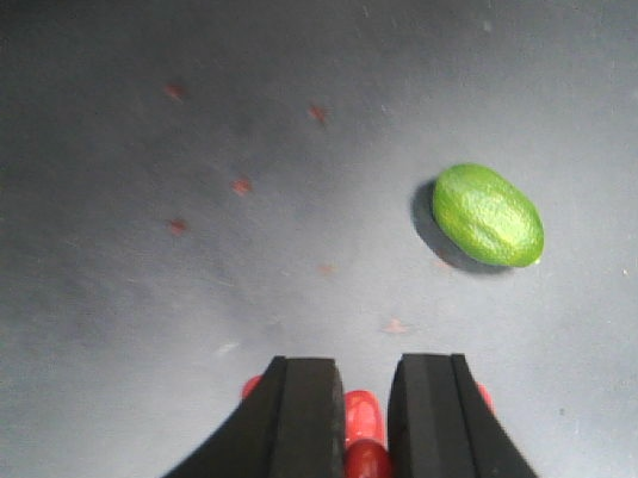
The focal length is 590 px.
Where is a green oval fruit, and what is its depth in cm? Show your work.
Position in the image: (489, 218)
Endpoints: (438, 177), (538, 258)
Size in pixels = sqrt((538 - 438)**2 + (258 - 177)**2) = 129 px
Real size ~ 8.2 cm
Distance from the camera = focal length * real size / size in pixels = 590 * 8.2 / 129 = 37.5 cm
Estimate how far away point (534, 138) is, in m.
0.432
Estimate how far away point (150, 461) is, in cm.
35.0
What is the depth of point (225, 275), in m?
0.377
